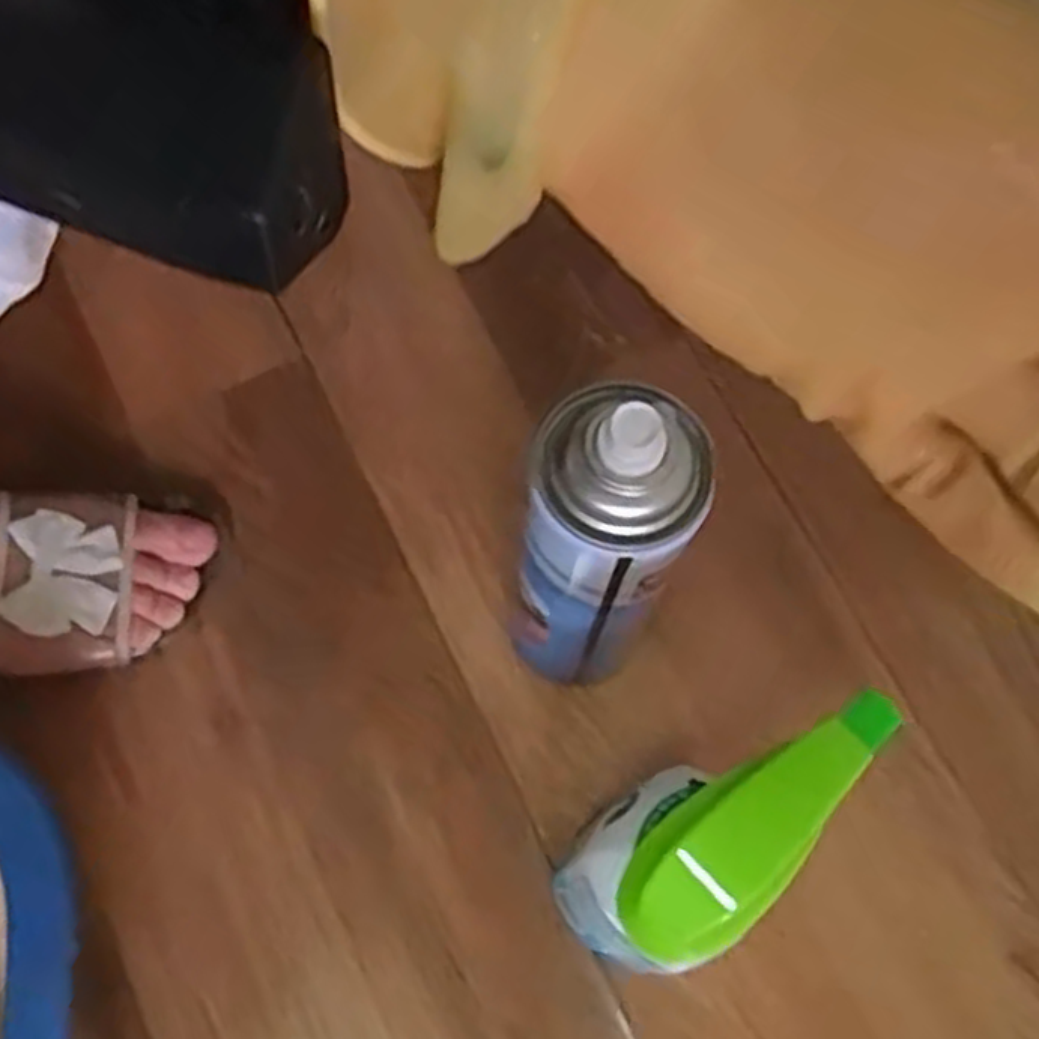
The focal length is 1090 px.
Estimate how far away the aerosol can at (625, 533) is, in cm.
43.9
